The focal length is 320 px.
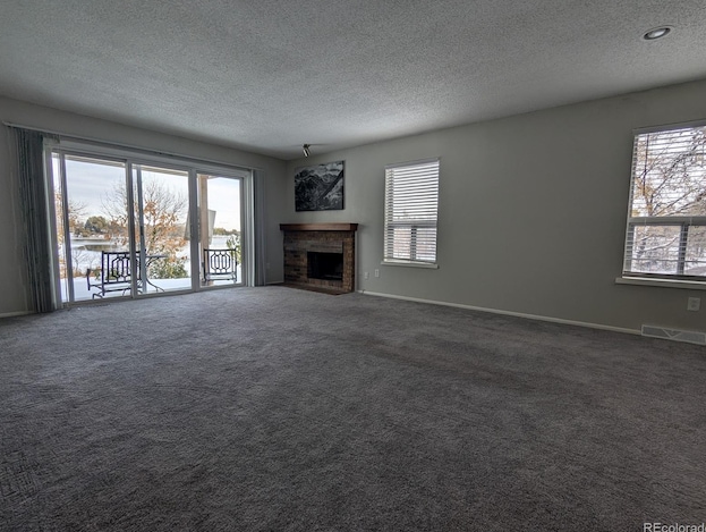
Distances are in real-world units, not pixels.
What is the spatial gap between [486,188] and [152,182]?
16.4 ft

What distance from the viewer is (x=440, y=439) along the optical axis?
156 cm

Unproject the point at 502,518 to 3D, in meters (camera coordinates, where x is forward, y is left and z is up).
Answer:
(1.12, -0.53, -0.89)

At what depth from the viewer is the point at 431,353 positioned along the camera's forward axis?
272cm

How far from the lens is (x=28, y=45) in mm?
2552

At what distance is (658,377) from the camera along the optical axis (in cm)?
228

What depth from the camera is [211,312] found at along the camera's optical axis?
4.07 m

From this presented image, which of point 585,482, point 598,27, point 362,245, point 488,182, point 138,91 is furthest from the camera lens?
point 362,245

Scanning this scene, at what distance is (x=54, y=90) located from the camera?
11.2ft

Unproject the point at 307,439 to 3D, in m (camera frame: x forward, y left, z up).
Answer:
(1.56, 0.22, -0.85)

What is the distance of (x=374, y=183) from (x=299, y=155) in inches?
73.1

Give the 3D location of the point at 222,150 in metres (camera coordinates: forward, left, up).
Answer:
(5.62, 2.31, 2.06)

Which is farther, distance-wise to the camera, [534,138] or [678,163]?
[534,138]

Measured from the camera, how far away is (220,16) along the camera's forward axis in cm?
215

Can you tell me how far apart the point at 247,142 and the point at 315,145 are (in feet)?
3.74

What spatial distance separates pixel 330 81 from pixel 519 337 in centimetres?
315

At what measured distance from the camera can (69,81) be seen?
3.18 metres

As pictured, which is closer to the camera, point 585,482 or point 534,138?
point 585,482

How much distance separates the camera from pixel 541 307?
3861 millimetres

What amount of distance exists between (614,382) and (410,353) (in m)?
1.43

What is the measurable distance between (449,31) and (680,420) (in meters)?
2.83

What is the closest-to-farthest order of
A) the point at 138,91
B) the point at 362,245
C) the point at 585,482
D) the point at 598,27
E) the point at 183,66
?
the point at 585,482, the point at 598,27, the point at 183,66, the point at 138,91, the point at 362,245
